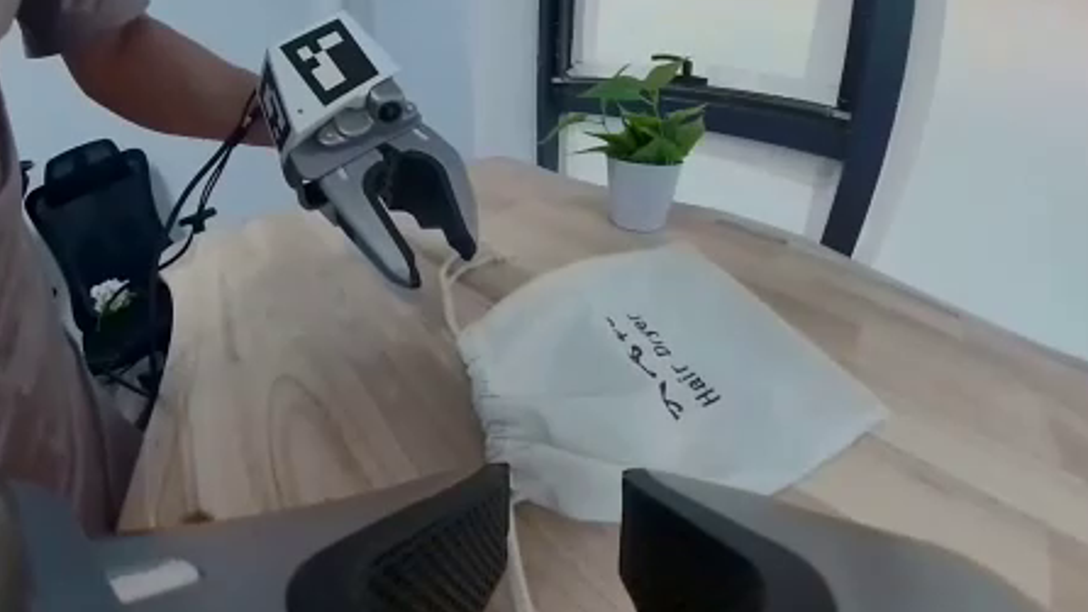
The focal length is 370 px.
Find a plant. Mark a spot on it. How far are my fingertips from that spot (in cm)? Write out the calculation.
Where the fingertips would meet: at (555, 473), depth ≈ 10.7 cm
Plant: at (652, 135), depth ≈ 46.4 cm
Forward = object depth − fingertip depth = 46.4 − 10.7 = 35.7 cm
Right of the fingertips ≈ 10.6 cm
Down from the fingertips ≈ -27.3 cm
Total distance = √(forward² + right² + down²) = √(35.7² + 10.6² + (-27.3)²) = 46.2 cm
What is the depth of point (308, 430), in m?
0.208
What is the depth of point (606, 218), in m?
0.547
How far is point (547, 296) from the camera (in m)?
0.328
